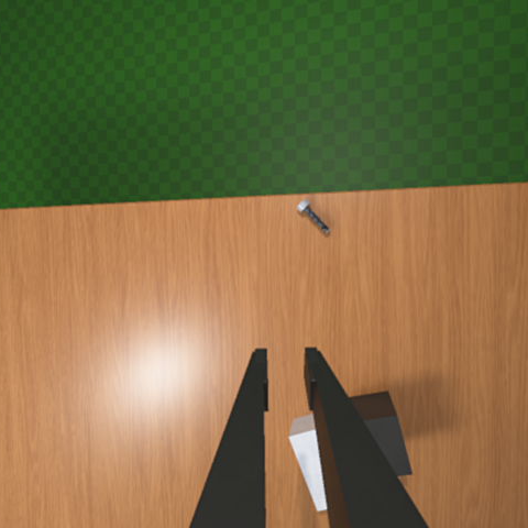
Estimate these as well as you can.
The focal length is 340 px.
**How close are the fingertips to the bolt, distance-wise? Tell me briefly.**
The gap is 252 millimeters.

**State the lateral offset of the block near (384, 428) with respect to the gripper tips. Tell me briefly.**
Close to 110 millimeters right.

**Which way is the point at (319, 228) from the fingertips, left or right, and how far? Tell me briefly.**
Approximately 58 millimeters right.

